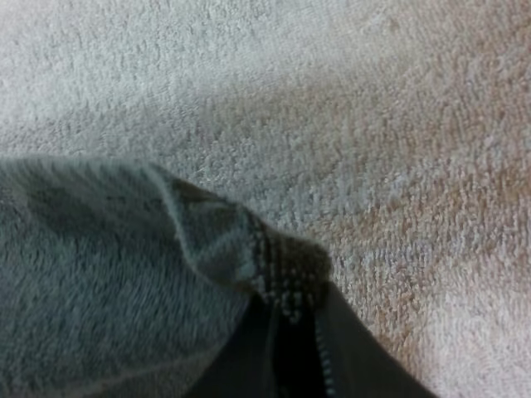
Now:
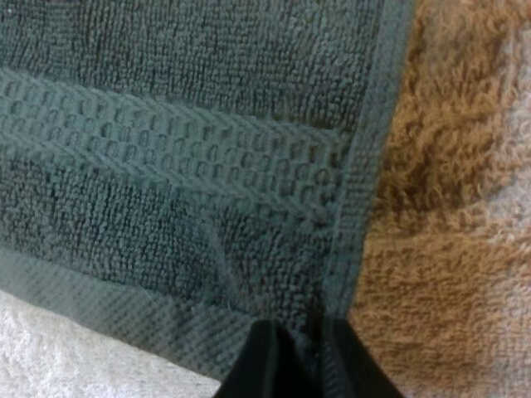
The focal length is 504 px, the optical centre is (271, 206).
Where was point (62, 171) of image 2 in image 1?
out of view
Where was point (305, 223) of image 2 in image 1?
out of view
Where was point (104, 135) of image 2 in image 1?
out of view
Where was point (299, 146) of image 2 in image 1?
out of view
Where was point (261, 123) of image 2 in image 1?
out of view
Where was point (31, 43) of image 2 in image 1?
out of view
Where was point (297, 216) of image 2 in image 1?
out of view
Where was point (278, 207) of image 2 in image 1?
out of view
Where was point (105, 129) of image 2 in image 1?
out of view
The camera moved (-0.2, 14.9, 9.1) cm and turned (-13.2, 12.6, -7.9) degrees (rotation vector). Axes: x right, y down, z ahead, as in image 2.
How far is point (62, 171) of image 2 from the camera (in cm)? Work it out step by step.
In image 1: out of view, so can't triangulate
Depth by eye ≈ 15.7 cm
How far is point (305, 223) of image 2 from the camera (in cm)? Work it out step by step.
In image 1: out of view, so can't triangulate
Depth by eye ≈ 13.3 cm
